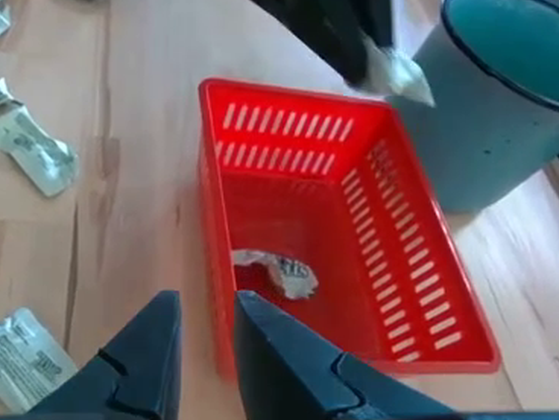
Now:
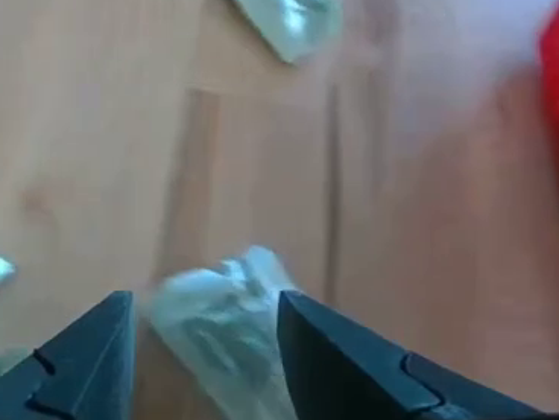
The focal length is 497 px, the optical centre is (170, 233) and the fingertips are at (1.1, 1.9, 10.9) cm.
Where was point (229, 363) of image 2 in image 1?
[2, 372]
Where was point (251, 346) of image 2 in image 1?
[14, 361]
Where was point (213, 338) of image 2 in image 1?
out of view
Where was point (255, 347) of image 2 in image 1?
[17, 362]
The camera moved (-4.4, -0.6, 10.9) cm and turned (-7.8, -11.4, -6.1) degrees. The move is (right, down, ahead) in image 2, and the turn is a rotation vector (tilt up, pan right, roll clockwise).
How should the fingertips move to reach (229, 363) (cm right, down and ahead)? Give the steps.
Same point in image 1: (2, 372)
Lens distortion: small
Corrected for the turn = (2, 372) rotated by (7.8, 11.4, 6.1) degrees = (100, 284)
Parallax in x = 100 - 229 = -129 px
Pixels from centre = 100 - 170 = -70 px
Depth = (focal length * move right - pixels from centre * move ahead) / parallax = (497 * (-4.4) - (-70) * 10.9) / (-129) = (-2186.8 - (-763)) / (-129) = -1423.8 / (-129) = 11.0 cm
Right of the camera = (x - centre x) * depth / focal length = (229 - 170) * 11.0 / 497 = 1.3 cm
Down from the camera = (y - centre y) * depth / focal length = (363 - 233) * 11.0 / 497 = 2.9 cm
From the fingertips = (right, down, depth) - fingertips = (1.3, 2.9, 11.0) - (1.1, 1.9, 10.9) = (0.2, 1.0, 0.1) cm
Between the fingers? maybe
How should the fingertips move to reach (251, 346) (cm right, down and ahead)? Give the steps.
Same point in image 1: (14, 361)
Lens distortion: small
Corrected for the turn = (14, 361) rotated by (7.8, 11.4, 6.1) degrees = (112, 276)
Parallax in x = 112 - 251 = -139 px
Pixels from centre = 112 - 170 = -58 px
Depth = (focal length * move right - pixels from centre * move ahead) / parallax = (497 * (-4.4) - (-58) * 10.9) / (-139) = (-2186.8 - (-632.2)) / (-139) = -1554.6 / (-139) = 11.2 cm
Right of the camera = (x - centre x) * depth / focal length = (251 - 170) * 11.2 / 497 = 1.8 cm
Down from the camera = (y - centre y) * depth / focal length = (346 - 233) * 11.2 / 497 = 2.5 cm
From the fingertips = (right, down, depth) - fingertips = (1.8, 2.5, 11.2) - (1.1, 1.9, 10.9) = (0.7, 0.6, 0.3) cm
Between the fingers? yes
